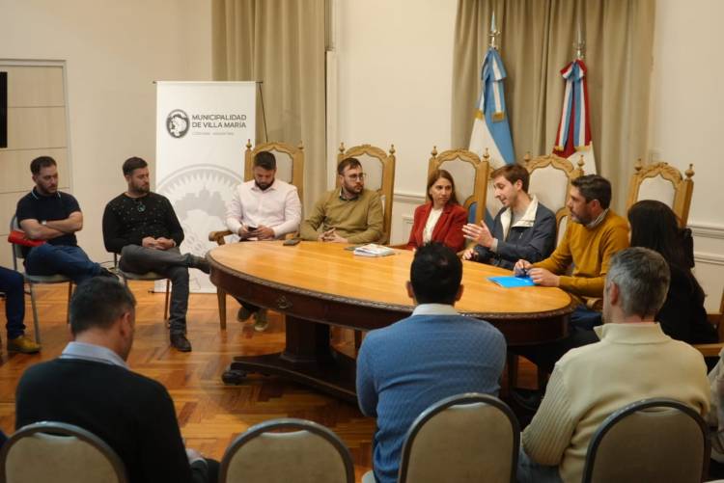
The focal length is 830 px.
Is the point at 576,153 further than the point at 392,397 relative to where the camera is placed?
Yes

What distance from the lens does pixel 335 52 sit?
7.16 metres

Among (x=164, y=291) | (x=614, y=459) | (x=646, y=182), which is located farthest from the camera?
(x=164, y=291)

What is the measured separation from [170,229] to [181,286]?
0.55m

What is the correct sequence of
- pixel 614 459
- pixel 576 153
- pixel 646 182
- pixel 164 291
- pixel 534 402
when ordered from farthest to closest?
pixel 164 291 → pixel 576 153 → pixel 646 182 → pixel 534 402 → pixel 614 459

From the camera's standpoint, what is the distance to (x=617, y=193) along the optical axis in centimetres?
546

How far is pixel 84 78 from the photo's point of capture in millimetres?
7410

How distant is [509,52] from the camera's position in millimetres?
5984

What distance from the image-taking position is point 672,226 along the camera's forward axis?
3.65m

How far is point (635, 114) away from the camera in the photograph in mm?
5309

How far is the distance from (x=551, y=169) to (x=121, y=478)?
3586 millimetres

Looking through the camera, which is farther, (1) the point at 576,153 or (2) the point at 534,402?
(1) the point at 576,153

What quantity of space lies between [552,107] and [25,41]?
14.6 ft

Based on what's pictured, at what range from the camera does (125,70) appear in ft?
25.0

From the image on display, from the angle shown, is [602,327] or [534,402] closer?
[602,327]

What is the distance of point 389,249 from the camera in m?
4.75

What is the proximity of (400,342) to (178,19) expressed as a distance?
6369 millimetres

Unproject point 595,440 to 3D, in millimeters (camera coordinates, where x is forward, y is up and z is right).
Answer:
(2166, -520, 610)

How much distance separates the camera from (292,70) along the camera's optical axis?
23.9ft

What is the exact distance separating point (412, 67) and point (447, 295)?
14.7 ft

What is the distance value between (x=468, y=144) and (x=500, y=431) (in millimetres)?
4284

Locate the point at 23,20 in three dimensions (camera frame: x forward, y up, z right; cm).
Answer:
(703, 188, -287)

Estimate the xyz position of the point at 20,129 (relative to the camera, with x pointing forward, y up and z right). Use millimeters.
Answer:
(7117, 962, -2933)
